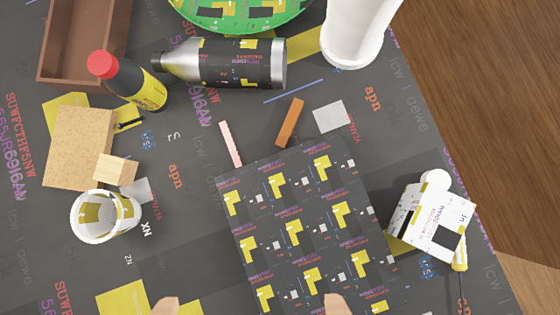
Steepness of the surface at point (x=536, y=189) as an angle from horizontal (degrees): 90
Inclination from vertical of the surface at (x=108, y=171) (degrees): 90
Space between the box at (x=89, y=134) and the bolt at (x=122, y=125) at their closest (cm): 0.6
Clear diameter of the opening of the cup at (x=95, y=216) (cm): 6.0
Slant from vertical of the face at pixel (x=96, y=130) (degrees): 90
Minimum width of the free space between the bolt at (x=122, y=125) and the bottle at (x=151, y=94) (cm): 1.0
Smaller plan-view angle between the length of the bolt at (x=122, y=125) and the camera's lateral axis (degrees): 19
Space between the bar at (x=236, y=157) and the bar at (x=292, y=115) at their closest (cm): 5.6
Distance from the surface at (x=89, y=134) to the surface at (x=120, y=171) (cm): 9.0
